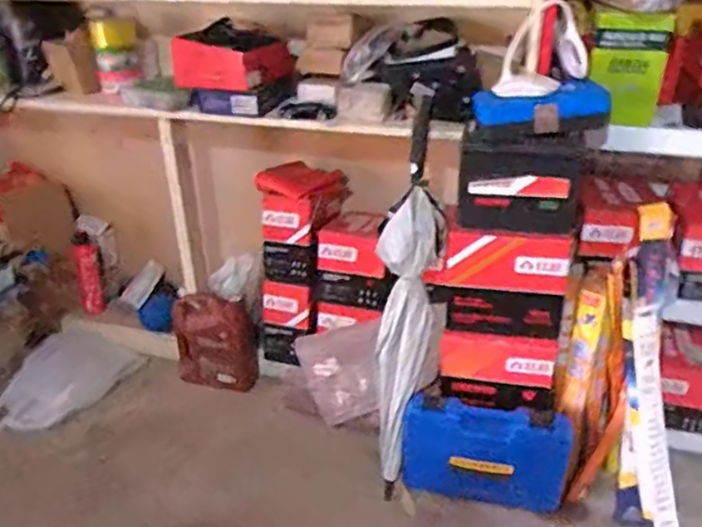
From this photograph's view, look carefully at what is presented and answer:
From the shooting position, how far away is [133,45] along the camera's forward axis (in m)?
1.97

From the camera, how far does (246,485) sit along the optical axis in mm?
1742

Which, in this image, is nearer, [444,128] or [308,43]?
[444,128]

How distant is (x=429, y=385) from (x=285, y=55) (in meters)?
0.90

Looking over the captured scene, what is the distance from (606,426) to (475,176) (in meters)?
0.69

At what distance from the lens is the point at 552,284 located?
136.1 centimetres

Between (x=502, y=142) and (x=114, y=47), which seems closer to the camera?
(x=502, y=142)

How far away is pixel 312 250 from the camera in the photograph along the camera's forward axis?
1828 millimetres

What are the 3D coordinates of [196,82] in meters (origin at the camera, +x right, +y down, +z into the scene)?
(-0.395, -0.464, 1.627)

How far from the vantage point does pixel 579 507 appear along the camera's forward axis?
59.73 inches

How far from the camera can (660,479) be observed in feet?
4.61

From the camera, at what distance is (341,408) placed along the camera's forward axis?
1749mm

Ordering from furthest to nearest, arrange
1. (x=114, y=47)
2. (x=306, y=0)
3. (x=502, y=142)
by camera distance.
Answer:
(x=114, y=47), (x=306, y=0), (x=502, y=142)

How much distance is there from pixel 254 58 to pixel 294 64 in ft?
0.39

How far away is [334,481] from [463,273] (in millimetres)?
686

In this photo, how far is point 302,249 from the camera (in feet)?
5.99

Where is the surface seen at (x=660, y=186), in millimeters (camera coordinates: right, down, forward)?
(798, -197, 1599)

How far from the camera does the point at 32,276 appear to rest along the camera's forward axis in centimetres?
200.2

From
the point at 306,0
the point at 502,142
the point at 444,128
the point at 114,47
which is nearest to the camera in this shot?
the point at 502,142

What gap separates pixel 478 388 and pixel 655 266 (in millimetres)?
484

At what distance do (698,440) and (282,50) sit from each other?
1.47 m

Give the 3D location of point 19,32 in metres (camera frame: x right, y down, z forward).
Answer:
(-1.026, -0.717, 1.977)
